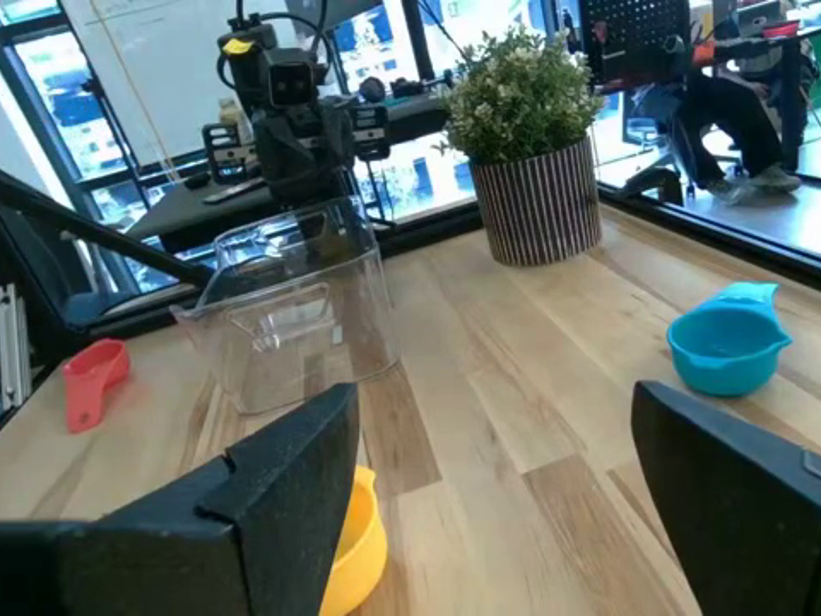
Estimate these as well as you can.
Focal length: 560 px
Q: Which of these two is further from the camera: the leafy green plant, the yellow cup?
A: the leafy green plant
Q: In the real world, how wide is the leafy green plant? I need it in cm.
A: 14.0 centimetres
